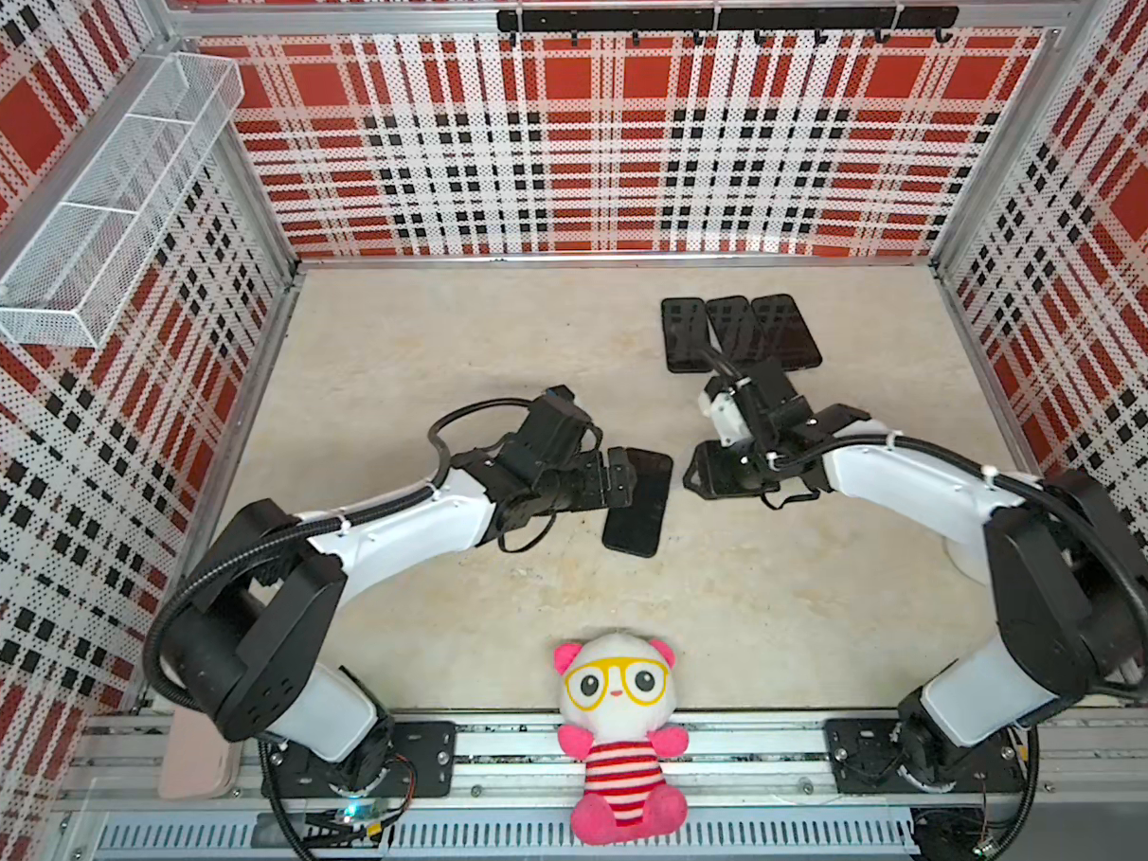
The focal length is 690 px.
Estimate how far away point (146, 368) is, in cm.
89.3
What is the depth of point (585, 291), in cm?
120.9
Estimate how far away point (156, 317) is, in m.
0.914
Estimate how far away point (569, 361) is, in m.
1.098
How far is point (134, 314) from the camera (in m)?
0.870
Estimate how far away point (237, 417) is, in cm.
109.4
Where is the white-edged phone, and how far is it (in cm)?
(781, 322), 114.5 cm
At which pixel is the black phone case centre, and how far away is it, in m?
(689, 346), 1.132 m
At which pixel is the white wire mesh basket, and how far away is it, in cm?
(67, 287), 69.3 cm
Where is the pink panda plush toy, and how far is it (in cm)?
(618, 688), 72.2 cm
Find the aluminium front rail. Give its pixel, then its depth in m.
(513, 761), 0.760 m
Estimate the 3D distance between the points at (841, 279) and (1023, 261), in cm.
27.5
